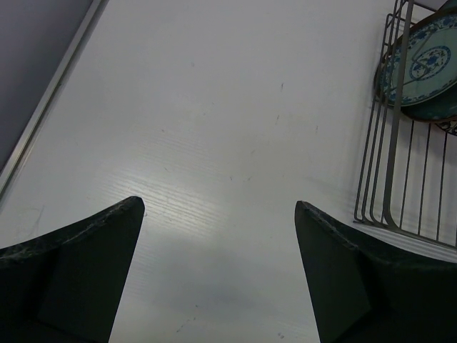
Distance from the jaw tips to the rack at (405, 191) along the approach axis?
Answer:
17.2 cm
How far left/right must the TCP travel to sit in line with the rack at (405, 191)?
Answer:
right: 27.6 cm
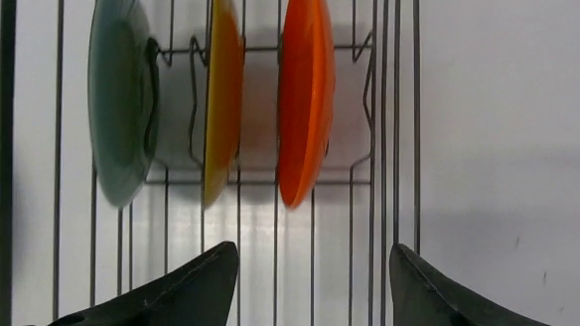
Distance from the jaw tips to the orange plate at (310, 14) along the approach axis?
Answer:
12.6 cm
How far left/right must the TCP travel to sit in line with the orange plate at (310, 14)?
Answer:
left: 0.4 cm
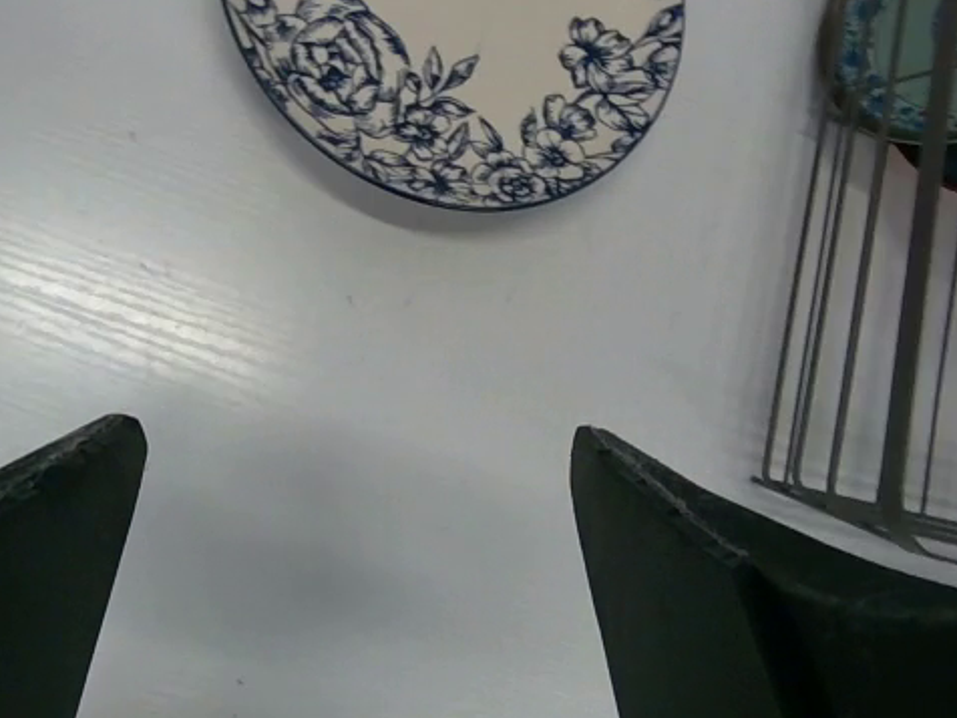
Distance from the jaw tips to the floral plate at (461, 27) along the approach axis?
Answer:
25.5 cm
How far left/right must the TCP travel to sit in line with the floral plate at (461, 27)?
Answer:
right: 3.8 cm
